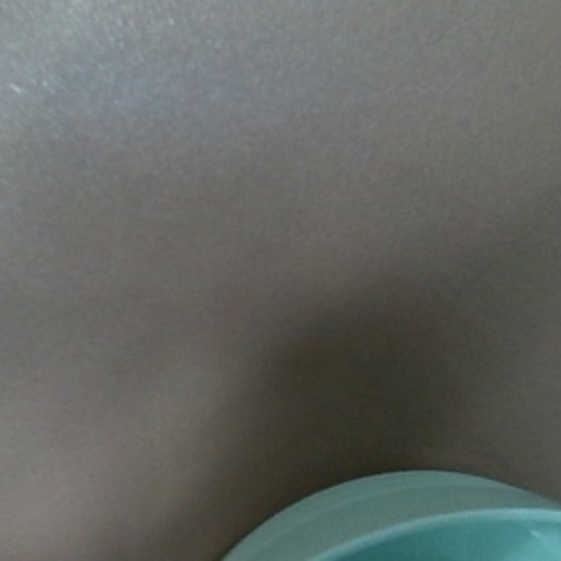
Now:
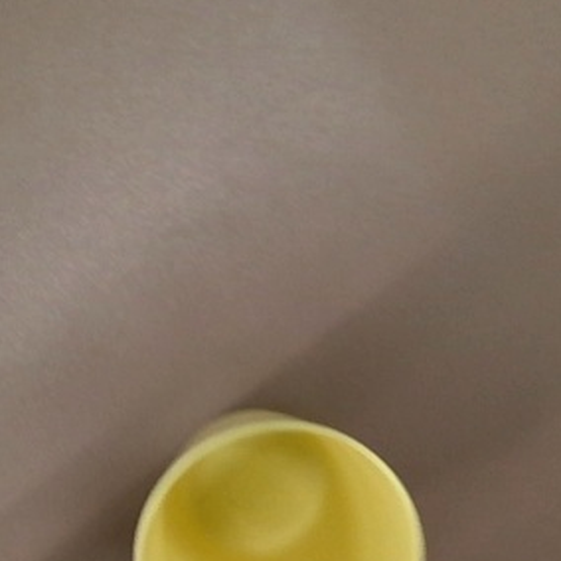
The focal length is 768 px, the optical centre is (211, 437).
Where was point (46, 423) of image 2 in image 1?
out of view
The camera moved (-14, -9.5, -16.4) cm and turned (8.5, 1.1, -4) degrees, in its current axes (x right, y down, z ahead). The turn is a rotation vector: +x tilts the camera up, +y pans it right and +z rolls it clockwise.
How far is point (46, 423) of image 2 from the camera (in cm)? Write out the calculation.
Match in image 1: out of view, so can't triangulate
Depth by eye ≈ 28.0 cm
